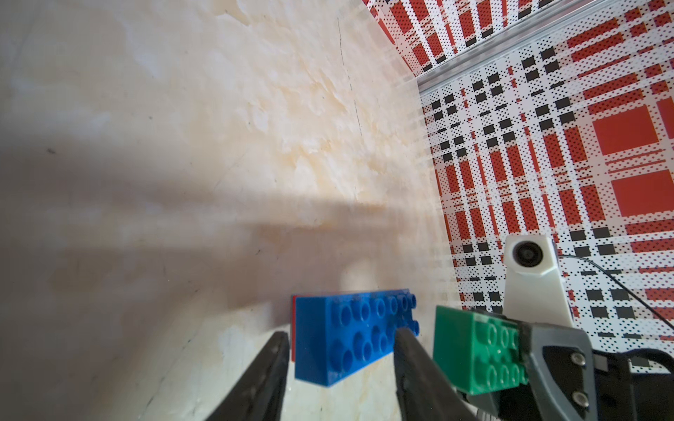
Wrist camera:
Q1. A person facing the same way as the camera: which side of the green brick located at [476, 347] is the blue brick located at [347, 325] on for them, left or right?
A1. left

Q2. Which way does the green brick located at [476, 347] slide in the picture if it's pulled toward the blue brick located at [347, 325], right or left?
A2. left

